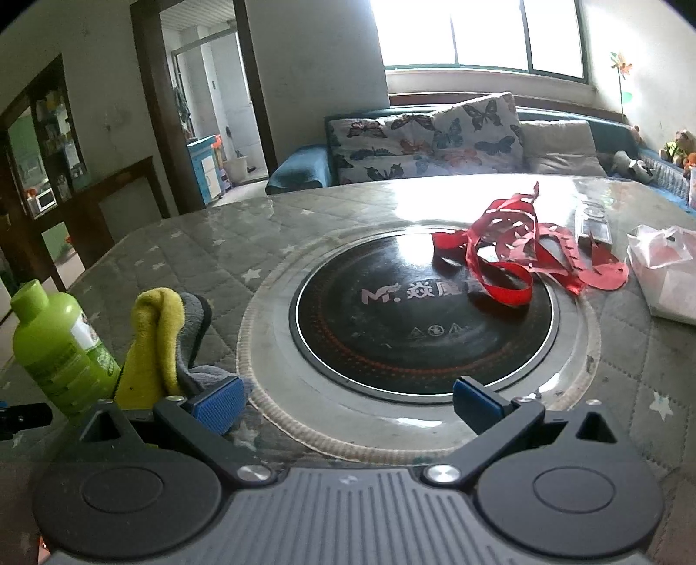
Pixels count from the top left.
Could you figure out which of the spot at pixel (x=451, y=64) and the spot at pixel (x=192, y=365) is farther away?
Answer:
spot at pixel (x=451, y=64)
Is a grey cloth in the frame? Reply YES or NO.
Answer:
YES.
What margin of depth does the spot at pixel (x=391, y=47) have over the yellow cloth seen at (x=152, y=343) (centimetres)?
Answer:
186.9
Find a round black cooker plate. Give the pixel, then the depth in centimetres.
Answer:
(x=418, y=313), 25.4 cm
